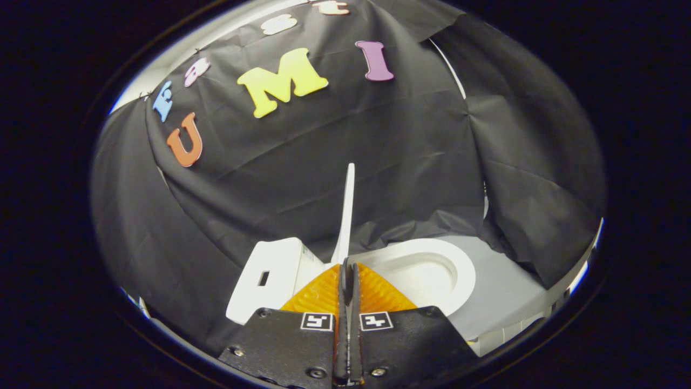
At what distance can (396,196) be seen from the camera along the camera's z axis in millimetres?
1100

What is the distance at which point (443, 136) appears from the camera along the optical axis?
2.734 ft

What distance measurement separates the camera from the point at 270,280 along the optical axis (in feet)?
1.254

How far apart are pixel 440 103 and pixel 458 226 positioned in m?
0.954

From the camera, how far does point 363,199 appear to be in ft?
3.524

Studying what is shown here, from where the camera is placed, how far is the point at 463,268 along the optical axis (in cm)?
37.7

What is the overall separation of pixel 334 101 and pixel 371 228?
97.7cm

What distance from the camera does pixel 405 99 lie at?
747mm

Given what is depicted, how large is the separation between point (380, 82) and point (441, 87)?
34.9 cm

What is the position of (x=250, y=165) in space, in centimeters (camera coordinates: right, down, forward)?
(-55.2, -19.9, 83.0)

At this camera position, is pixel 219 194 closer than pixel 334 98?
No

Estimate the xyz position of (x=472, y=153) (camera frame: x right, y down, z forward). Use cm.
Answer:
(74.2, -30.2, 83.1)

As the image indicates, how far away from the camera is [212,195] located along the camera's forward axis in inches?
33.85

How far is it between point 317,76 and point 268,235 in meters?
1.166

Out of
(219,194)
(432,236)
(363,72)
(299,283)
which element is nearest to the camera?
(299,283)

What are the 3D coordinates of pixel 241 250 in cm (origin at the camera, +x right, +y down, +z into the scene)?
(-84.7, 47.3, 109.0)

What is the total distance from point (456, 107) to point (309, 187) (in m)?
1.015

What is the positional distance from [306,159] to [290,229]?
0.568 m

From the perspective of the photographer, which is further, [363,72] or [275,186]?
[275,186]

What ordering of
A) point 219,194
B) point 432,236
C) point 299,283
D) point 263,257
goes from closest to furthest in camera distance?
point 299,283 < point 263,257 < point 219,194 < point 432,236

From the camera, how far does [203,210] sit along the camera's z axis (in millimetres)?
877

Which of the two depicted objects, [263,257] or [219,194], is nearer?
[263,257]

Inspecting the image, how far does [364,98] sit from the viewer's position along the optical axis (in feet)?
2.406
